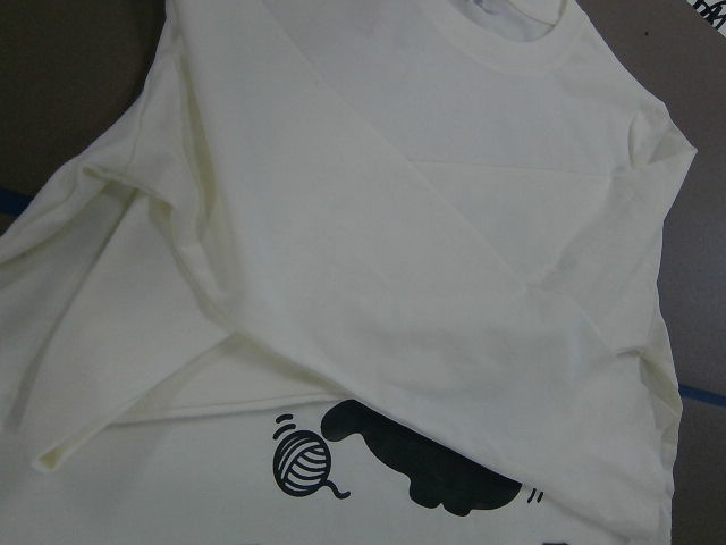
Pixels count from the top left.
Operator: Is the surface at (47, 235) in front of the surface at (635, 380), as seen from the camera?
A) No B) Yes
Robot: B
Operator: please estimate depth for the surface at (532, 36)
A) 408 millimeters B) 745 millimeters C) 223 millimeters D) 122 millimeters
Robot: A
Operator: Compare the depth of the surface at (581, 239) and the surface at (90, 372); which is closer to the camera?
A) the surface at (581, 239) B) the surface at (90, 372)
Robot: B
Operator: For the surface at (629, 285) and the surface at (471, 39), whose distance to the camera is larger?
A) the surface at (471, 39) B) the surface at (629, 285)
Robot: B
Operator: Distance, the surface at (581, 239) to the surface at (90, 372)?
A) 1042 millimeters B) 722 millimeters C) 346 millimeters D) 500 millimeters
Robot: C
